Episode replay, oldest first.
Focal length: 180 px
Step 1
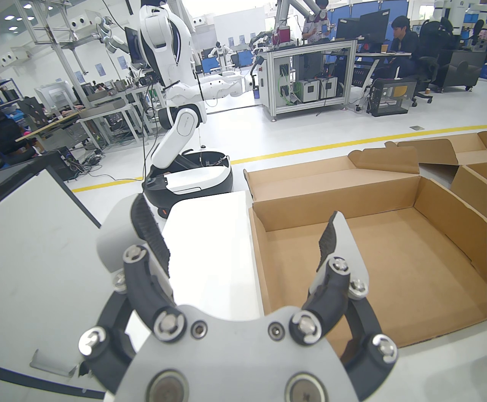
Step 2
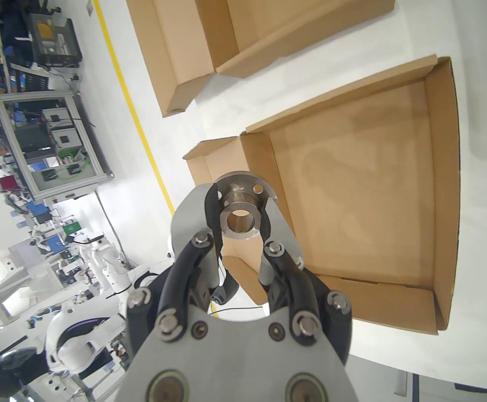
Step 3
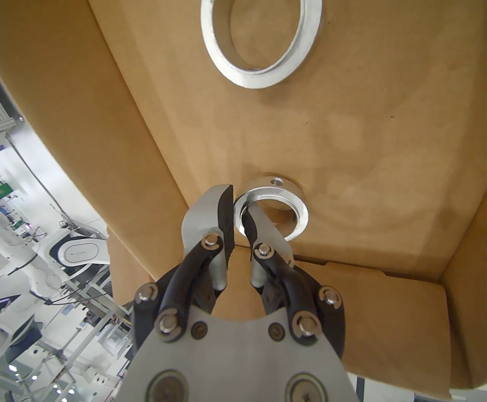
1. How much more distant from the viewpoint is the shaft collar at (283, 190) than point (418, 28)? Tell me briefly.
by 5.3 cm
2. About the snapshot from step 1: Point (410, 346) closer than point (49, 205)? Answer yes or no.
yes
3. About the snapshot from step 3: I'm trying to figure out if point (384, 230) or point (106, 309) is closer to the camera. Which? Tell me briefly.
Closer: point (384, 230)
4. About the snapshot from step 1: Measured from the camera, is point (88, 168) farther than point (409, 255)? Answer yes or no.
yes
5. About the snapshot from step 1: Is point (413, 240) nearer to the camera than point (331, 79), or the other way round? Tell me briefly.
Going with point (413, 240).
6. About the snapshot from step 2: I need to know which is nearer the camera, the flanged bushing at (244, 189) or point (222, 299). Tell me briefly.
The flanged bushing at (244, 189) is in front.
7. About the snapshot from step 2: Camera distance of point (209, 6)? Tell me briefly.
24.1 cm, roughly.
